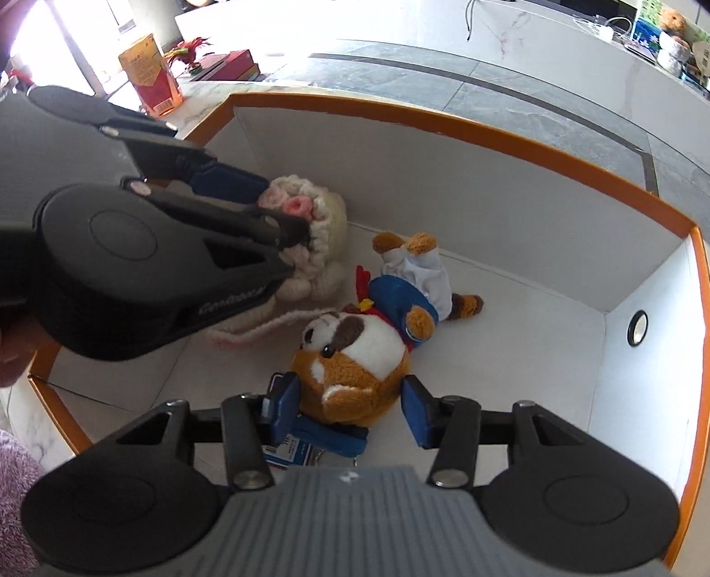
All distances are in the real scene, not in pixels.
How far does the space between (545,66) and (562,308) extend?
130.0 centimetres

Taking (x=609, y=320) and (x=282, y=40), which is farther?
(x=282, y=40)

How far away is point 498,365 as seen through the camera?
183 mm

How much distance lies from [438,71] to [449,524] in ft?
4.50

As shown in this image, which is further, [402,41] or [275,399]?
[402,41]

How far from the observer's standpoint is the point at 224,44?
1.58 metres

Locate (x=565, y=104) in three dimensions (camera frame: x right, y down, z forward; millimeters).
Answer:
(766, -681, 925)

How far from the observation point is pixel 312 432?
0.399 ft

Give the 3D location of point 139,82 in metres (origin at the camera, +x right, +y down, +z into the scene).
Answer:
(-0.351, -0.343, 0.395)

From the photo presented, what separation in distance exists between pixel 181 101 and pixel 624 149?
4.114ft

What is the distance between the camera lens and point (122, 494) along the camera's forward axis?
1.69 inches

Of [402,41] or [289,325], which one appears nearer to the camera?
[289,325]

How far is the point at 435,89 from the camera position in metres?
1.00

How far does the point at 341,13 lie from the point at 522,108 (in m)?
0.94

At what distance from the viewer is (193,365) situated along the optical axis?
0.692ft

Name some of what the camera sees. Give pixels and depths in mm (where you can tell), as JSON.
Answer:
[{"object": "white box", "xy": [493, 167]}, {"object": "crochet bunny", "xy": [321, 222], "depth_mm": 186}]

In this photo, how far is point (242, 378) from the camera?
0.664ft

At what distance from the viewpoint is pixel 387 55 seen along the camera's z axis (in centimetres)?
116.5
